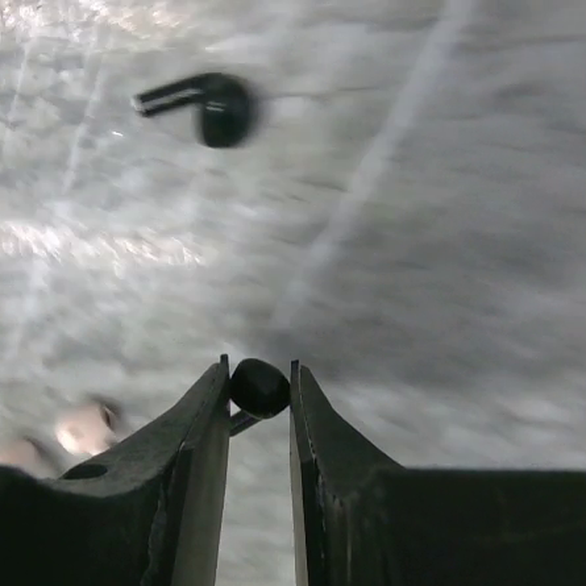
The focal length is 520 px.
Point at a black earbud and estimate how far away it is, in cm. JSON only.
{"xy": [225, 117], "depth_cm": 13.1}
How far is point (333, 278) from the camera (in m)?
0.16
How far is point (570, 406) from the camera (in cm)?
17.1
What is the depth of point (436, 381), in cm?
16.9
